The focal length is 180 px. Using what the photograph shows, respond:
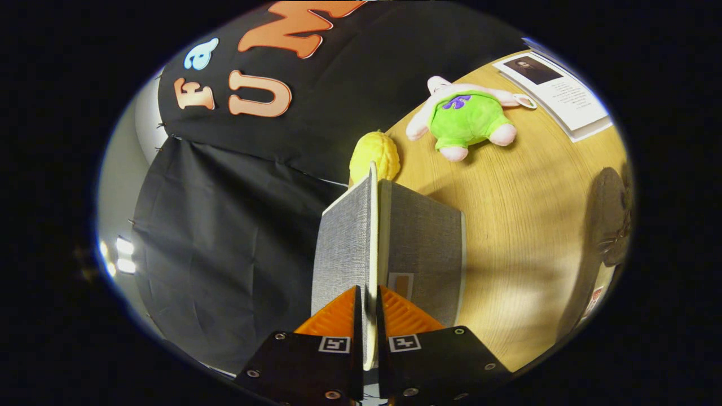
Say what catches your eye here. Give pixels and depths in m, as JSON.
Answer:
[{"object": "storage box", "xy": [422, 247], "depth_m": 0.201}]

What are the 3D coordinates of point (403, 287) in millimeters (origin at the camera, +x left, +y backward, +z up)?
(-37, -171, -90)

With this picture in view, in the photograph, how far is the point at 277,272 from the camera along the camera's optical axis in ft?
2.666

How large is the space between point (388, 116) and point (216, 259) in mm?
1094

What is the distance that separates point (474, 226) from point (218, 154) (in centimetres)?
124.6

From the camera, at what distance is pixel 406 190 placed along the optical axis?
0.210 m

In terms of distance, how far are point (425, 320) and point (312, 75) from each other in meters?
0.733

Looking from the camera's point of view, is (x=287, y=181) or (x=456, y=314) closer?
(x=456, y=314)

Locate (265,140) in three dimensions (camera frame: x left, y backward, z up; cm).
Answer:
(52.7, -80.6, 42.1)

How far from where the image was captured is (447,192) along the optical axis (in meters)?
0.340

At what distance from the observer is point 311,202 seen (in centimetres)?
101.2

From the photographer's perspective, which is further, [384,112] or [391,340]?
[384,112]

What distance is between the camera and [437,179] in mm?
367

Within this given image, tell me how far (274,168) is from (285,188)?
0.507 ft

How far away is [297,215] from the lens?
3.157 feet

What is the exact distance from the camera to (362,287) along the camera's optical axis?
0.154 metres

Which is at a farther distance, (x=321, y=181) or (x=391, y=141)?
(x=321, y=181)

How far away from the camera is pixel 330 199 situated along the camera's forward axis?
1.072 metres
